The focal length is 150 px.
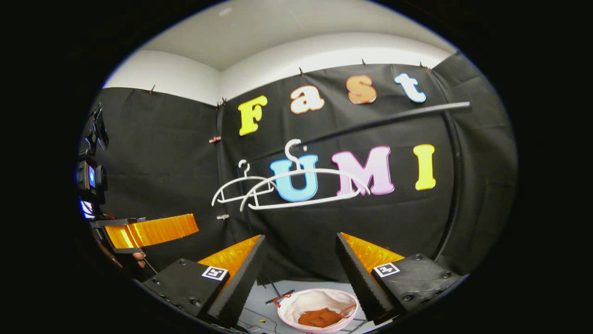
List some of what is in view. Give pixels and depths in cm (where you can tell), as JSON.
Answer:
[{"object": "rail", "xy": [370, 125], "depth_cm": 76.3}, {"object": "clothes", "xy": [324, 318]}]

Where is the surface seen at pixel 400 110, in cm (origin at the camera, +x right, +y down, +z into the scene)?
(63.6, -42.4, 69.1)

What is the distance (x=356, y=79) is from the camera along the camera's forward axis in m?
0.770

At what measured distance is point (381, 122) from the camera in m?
0.739

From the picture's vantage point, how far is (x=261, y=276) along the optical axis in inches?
37.60

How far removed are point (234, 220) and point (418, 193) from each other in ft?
4.191

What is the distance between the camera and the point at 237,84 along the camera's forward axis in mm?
1498

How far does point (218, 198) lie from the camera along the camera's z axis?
3.170 ft

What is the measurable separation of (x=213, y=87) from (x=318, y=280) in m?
2.818

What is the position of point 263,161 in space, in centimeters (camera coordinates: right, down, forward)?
(-22.2, -7.1, 95.2)

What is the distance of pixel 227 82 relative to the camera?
61.98 inches

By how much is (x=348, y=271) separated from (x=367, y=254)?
0.024 meters

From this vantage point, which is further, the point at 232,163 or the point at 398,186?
the point at 232,163

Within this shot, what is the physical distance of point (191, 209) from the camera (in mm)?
749

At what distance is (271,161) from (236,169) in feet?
0.973

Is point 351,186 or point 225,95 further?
point 225,95

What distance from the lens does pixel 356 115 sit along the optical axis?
2.583ft

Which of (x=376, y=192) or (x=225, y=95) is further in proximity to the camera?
(x=225, y=95)
